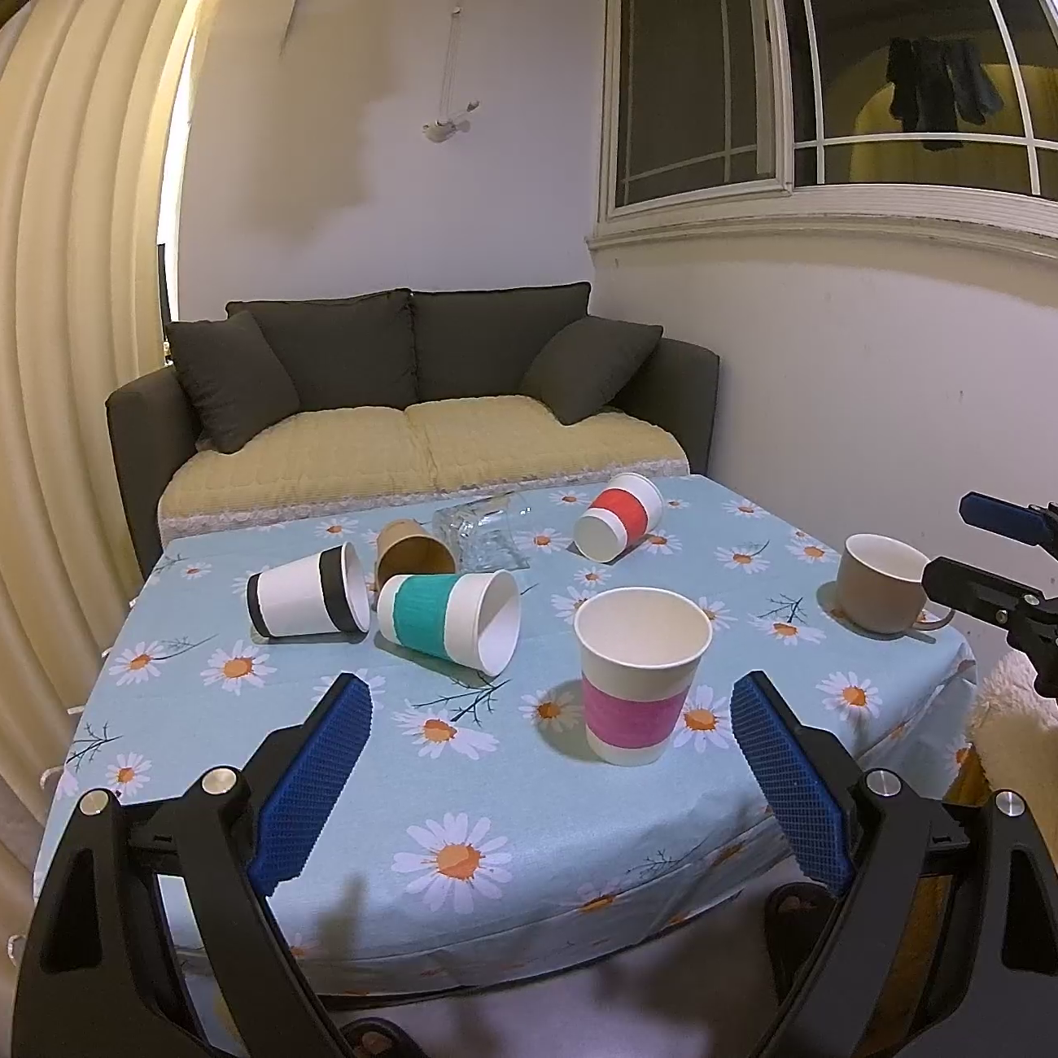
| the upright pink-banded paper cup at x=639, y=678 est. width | 0.062 meters |
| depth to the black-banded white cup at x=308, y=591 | 0.349 meters |
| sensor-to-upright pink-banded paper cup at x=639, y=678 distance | 0.240 meters |
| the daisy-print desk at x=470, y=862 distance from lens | 0.219 meters |
